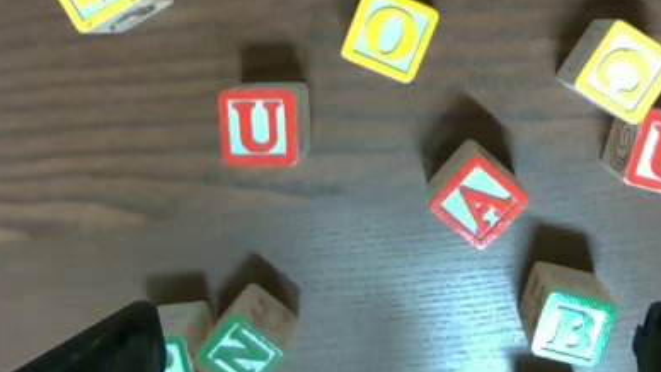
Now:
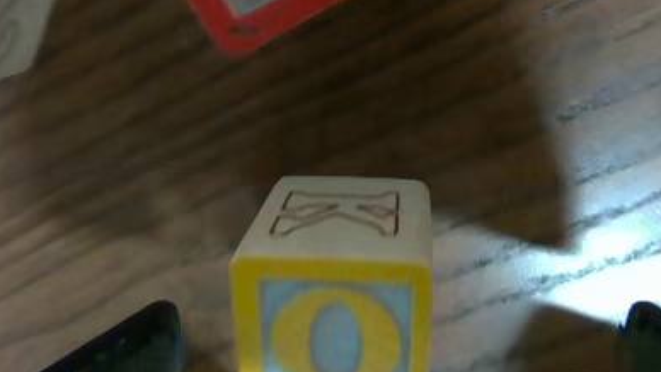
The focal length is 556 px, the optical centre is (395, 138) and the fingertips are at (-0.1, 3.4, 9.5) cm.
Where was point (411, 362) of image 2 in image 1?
[415, 54]
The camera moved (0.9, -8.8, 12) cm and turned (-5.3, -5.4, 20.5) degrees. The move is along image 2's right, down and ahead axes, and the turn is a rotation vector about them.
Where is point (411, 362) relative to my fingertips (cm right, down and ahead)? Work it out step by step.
Same point in image 1: (415, 54)
Lens distortion: small
With the camera's turn undone = (415, 54) rotated by (5.3, 5.4, -20.5) degrees = (427, -10)
Parallax in y = -10 - 362 = -372 px
Pixels from centre = -10 - 138 = -148 px
Depth = (focal length × move down - pixels from centre × move ahead) / parallax = (556 × (-8.8) - (-148) × 12) / (-372) = (-4892.8 - (-1776)) / (-372) = -3116.8 / (-372) = 8.4 cm
Right of the camera = (x - centre x) × depth / focal length = (411 - 395) × 8.4 / 556 = 0.2 cm
Down from the camera = (y - centre y) × depth / focal length = (362 - 138) × 8.4 / 556 = 3.4 cm
From the fingertips = (right, down, depth) - fingertips = (0.2, 3.4, 8.4) - (-0.1, 3.4, 9.5) = (0.3, 0.0, -1.1) cm
Would closing now pinch that exact spot? yes
